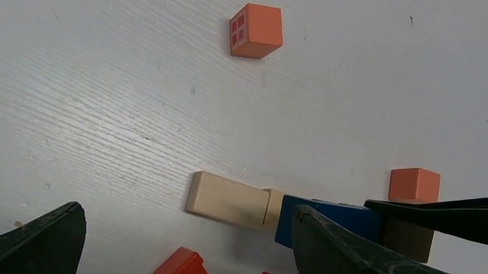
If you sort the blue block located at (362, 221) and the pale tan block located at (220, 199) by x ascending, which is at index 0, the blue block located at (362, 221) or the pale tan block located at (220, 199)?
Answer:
the pale tan block
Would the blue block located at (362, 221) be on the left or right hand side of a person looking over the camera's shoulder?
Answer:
right
